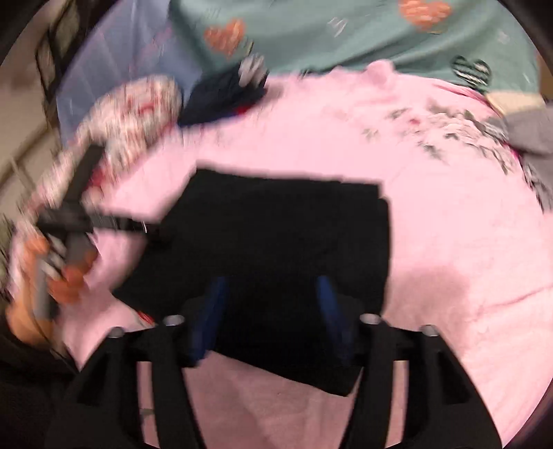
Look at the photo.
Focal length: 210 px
<question>Camera distance of point column 100, row 295? Reply in plain English.</question>
<answer>Around 22 centimetres.</answer>
<question>Depth of point column 228, row 119 from the viewer? Reply in plain English.</question>
<answer>45 centimetres, roughly.</answer>
<question>depth from camera for point column 202, row 131
Reply in plain English.</question>
<answer>It's about 46 centimetres away.</answer>
<question>Quick one: point column 319, row 169 or point column 279, row 388, which is farther out from the camera? Reply in plain English.</question>
<answer>Point column 319, row 169 is more distant.</answer>
<question>What's the distance from my viewpoint to point column 172, row 268? Reply in plain English.</question>
<answer>Approximately 20 centimetres.</answer>
<question>What distance is there between point column 100, row 295 and point column 202, row 131? Reply in plain English.</question>
<answer>Straight line: 41 centimetres.</answer>
